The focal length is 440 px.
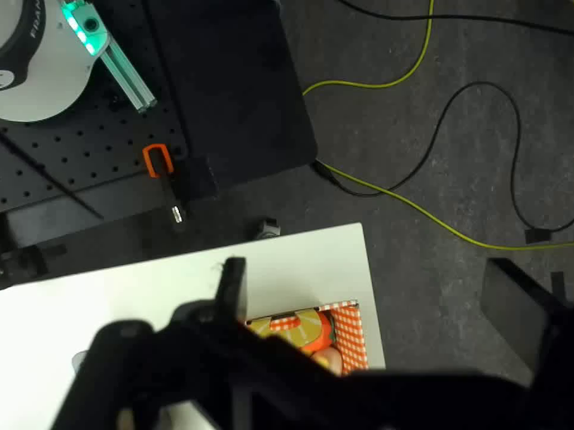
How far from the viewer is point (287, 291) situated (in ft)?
1.948

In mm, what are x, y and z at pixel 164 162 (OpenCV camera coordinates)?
(-150, -65, 535)

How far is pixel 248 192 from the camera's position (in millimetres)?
1385

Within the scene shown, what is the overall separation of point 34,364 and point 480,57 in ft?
4.920

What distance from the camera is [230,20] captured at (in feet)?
1.857

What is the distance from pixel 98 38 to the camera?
47.3 cm

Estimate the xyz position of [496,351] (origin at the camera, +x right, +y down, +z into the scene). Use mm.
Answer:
(708, 463, 1499)

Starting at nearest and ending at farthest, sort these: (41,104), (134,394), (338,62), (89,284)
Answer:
(134,394), (41,104), (89,284), (338,62)

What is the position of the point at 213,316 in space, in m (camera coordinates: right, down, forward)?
(-0.019, 0.027, 0.115)

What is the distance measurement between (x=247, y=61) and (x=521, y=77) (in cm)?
126.4

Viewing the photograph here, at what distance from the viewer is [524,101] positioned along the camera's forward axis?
4.886 ft

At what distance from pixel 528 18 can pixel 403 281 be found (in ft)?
3.205

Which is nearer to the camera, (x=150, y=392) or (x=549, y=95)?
(x=150, y=392)

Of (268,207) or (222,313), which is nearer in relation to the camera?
(222,313)

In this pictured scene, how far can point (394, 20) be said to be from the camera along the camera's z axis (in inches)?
55.73

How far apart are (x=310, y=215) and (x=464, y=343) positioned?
677 mm

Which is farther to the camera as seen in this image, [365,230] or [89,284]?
[365,230]

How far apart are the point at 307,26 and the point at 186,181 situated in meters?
0.996

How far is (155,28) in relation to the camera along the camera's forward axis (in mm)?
551

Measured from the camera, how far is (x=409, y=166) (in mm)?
1435

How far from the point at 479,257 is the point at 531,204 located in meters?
0.256

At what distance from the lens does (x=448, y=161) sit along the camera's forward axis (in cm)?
145.3

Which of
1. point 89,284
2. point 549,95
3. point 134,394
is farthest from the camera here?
point 549,95
